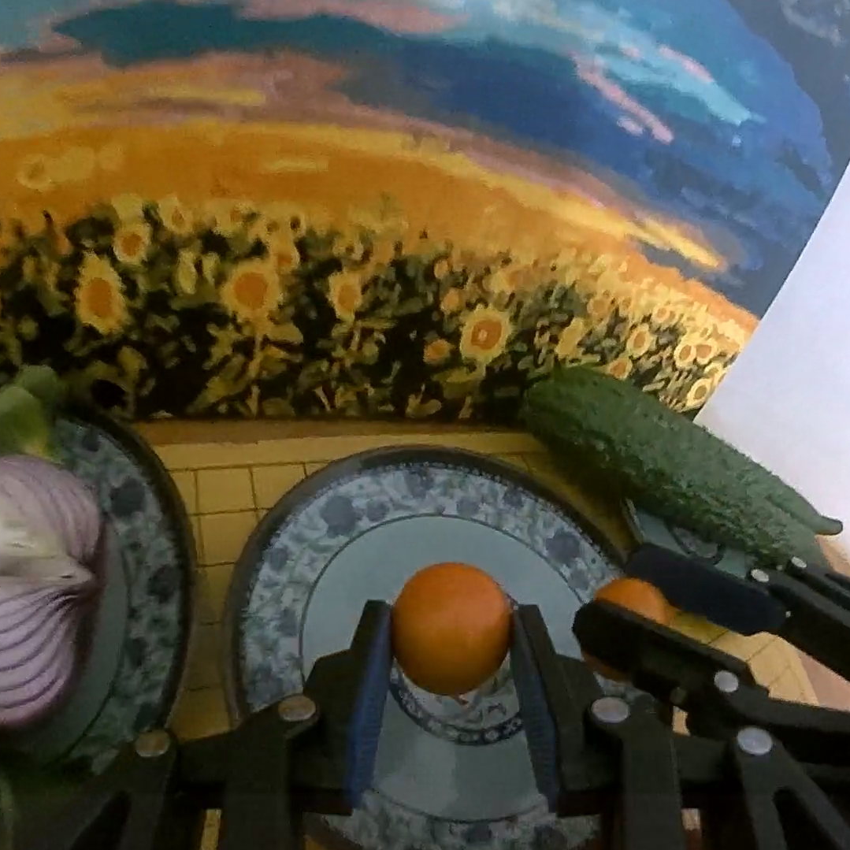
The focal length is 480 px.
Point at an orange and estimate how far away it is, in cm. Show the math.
Pixel: (451, 615)
Endpoints: (451, 563), (451, 695)
Apparent size = 695 - 563 = 132 px
True size ≈ 3.3 cm
Depth = focal length * true size / apparent size = 480 * 3.3 / 132 = 12.0 cm
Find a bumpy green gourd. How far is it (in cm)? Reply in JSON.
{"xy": [670, 465], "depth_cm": 22.1}
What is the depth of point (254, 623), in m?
0.141
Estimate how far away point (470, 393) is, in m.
0.250
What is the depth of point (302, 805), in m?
0.062
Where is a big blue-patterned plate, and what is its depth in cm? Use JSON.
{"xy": [451, 818], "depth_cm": 13.0}
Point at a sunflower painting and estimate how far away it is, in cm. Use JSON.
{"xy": [246, 185], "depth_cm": 13.3}
